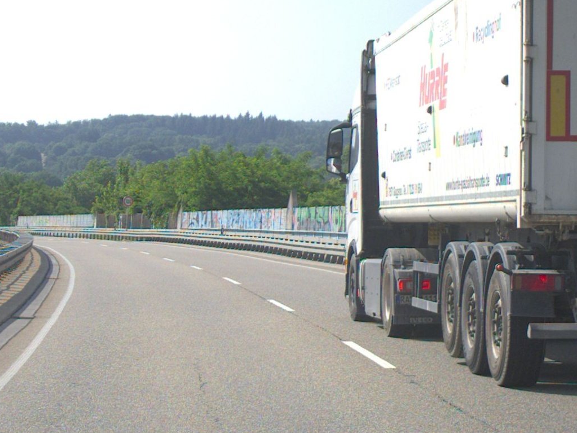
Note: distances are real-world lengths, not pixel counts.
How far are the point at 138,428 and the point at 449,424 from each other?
2.26 meters

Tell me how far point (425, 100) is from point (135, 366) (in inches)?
228

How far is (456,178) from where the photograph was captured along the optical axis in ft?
66.0

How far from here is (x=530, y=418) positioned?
47.8 ft

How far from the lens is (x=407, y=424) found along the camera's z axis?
45.9 feet

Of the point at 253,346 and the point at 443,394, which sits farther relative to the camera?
the point at 253,346

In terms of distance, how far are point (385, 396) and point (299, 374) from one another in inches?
85.0

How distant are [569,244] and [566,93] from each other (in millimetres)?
2955

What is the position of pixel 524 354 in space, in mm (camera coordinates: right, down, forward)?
(1917, 1110, 15760)

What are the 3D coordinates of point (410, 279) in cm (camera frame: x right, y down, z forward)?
(148, 76, 2348)

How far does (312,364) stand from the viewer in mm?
19382

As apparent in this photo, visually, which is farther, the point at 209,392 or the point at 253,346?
the point at 253,346

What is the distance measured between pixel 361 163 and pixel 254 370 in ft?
31.7

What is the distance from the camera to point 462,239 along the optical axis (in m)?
22.5

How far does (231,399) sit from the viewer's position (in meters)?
15.6

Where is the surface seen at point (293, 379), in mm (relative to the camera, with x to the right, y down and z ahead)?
(46, 1485, 17810)

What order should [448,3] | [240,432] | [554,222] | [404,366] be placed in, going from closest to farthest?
[240,432] → [554,222] → [404,366] → [448,3]

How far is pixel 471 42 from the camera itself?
19.2m

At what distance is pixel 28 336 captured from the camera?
23342 mm

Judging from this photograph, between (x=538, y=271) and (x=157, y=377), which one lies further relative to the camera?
(x=157, y=377)

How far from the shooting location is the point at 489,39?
18.0 m

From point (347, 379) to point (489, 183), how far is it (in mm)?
2235

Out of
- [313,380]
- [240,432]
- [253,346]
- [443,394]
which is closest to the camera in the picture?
[240,432]
